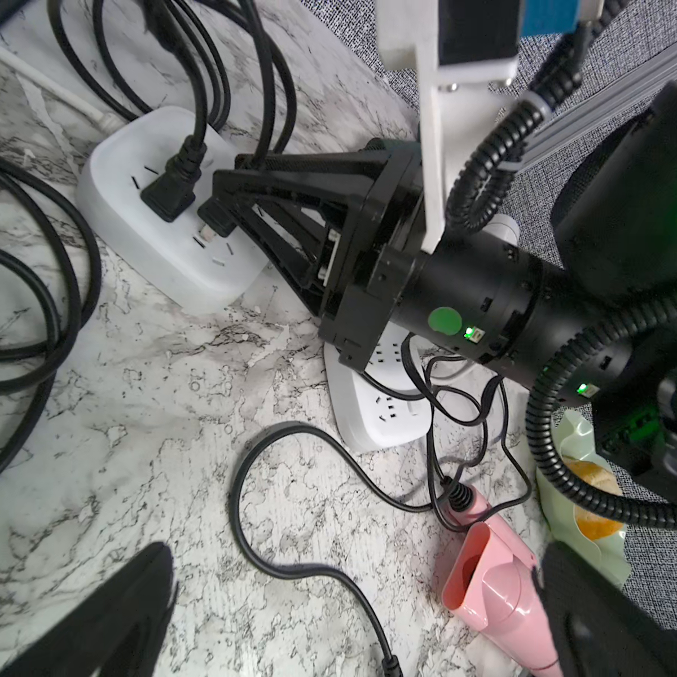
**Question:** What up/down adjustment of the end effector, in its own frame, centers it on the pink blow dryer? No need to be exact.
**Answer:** 8 inches down

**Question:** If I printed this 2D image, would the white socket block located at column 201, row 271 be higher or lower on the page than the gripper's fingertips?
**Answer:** Higher

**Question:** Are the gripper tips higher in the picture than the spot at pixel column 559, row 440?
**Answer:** No

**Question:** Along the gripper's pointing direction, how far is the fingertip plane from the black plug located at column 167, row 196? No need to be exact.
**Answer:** 5 inches

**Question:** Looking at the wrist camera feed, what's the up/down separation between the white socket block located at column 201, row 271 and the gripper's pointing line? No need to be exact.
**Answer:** 1 inch up

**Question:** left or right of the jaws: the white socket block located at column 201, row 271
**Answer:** Left

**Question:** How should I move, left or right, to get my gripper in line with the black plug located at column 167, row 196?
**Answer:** Left

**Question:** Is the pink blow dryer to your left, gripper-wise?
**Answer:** No

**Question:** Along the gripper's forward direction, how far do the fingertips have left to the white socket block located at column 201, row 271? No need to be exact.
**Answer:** 5 inches

